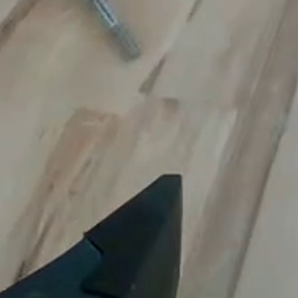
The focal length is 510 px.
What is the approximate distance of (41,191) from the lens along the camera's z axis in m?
0.196

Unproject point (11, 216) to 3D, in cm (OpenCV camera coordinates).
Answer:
(-4.9, 2.4, 19.3)

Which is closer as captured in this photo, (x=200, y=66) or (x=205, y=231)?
(x=205, y=231)

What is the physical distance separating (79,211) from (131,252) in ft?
0.389

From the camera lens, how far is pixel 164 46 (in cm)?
22.8

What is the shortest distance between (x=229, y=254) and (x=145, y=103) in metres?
0.074

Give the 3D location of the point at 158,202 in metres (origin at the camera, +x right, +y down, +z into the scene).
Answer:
(0.002, 0.009, 0.090)

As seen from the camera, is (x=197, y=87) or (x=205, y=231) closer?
(x=205, y=231)

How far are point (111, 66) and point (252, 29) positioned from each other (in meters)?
0.066

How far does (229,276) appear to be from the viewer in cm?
16.2

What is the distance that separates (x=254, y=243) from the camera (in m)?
0.167

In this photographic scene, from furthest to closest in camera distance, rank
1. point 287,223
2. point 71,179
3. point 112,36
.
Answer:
1. point 112,36
2. point 71,179
3. point 287,223

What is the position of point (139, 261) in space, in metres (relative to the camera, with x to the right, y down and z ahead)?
(-0.001, 0.015, 0.070)

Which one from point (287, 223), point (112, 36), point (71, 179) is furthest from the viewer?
point (112, 36)

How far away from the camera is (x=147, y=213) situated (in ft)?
0.280

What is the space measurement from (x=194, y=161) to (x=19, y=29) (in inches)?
4.82

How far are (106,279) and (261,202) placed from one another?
0.385 ft

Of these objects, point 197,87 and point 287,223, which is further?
point 197,87

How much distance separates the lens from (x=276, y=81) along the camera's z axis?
0.203m

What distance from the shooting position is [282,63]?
208 mm

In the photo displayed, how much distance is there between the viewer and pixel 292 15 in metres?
0.223

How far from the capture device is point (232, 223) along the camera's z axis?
172mm
